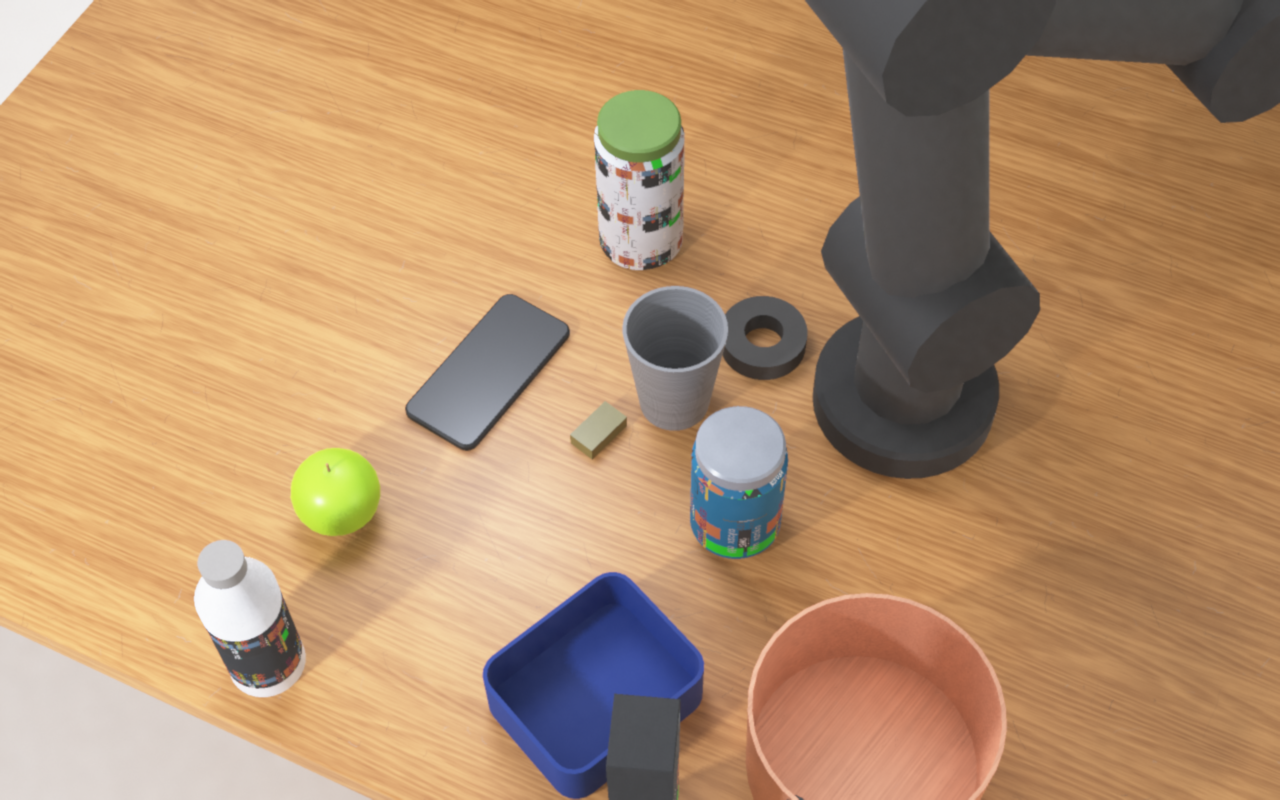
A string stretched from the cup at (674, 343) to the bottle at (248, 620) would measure 0.41m.
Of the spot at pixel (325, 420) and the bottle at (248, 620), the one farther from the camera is the spot at pixel (325, 420).
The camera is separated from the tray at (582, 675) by 1.25m.
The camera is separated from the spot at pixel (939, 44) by 0.91m.
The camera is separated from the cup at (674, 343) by 1.36m.
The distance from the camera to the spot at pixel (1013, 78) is 1.57m.
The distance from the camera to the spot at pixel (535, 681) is 1.25m.
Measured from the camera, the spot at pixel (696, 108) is 1.55m away.
